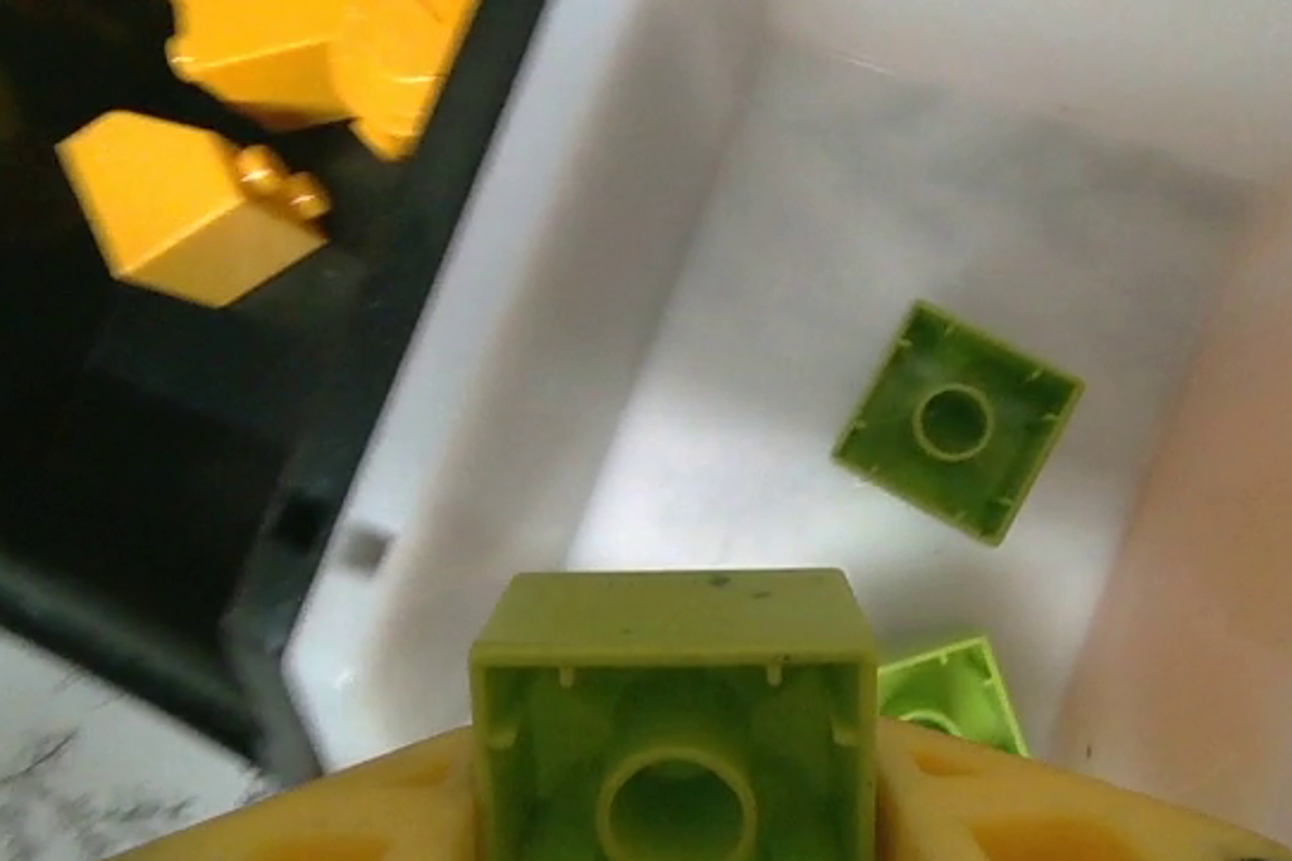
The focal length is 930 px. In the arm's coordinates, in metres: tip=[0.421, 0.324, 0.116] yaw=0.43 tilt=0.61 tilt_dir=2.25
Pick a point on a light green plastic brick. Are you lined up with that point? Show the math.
Light green plastic brick: at (673, 754)
Going straight down, the gripper lands at: (681, 764)
Gap right in the image ≈ 0.003 m
Gap up in the image ≈ 0.005 m
Image right, in the arm's axes = (cos(yaw), sin(yaw)) = (cos(0.43), sin(0.43)) = (0.909, 0.417)
Image up, in the arm's axes = (-sin(yaw), cos(yaw)) = (-0.417, 0.909)
Move = gap right × image right + gap up × image up = 0.003 × (0.909, 0.417) + 0.005 × (-0.417, 0.909) = (0.001, 0.006) m
New position = tip + move = (0.421, 0.324) + (0.001, 0.006) = (0.422, 0.330) m
Length of the move = √(0.001² + 0.006²) = 0.006 m
Lined up (within 0.02 m)? 0.006 < 0.02, so yes
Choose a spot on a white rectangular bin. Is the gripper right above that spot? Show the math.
White rectangular bin: at (1023, 5)
Going straight down, the gripper lands at: (681, 764)
Gap right in the image ≈ 0.049 m
Gap up in the image ≈ 0.105 m
Image right, in the arm's axes = (cos(yaw), sin(yaw)) = (cos(0.43), sin(0.43)) = (0.909, 0.417)
Image up, in the arm's axes = (-sin(yaw), cos(yaw)) = (-0.417, 0.909)
Move = gap right × image right + gap up × image up = 0.049 × (0.909, 0.417) + 0.105 × (-0.417, 0.909) = (0.001, 0.116) m
New position = tip + move = (0.421, 0.324) + (0.001, 0.116) = (0.422, 0.440) m
Length of the move = √(0.001² + 0.116²) = 0.116 m
Lined up (within 0.02 m)? 0.116 ≥ 0.02, so no
